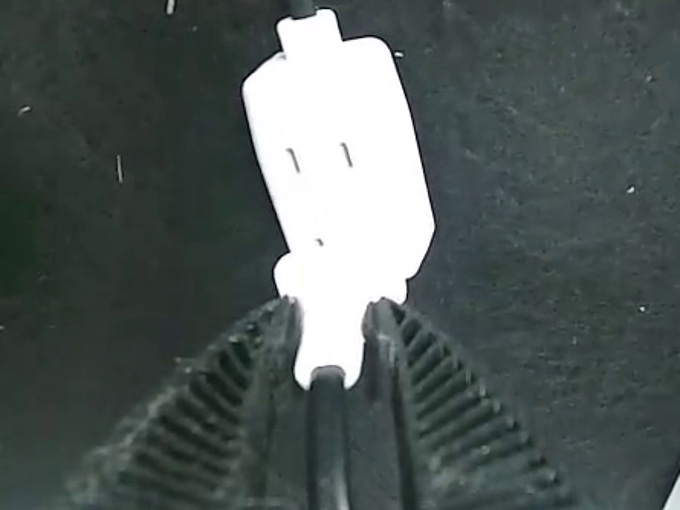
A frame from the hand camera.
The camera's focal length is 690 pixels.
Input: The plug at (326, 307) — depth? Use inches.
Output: 5.3 inches
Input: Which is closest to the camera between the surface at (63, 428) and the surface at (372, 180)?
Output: the surface at (372, 180)
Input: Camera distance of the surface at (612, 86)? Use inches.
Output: 5.5 inches
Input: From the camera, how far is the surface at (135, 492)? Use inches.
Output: 3.5 inches
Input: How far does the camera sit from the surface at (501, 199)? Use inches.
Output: 6.0 inches
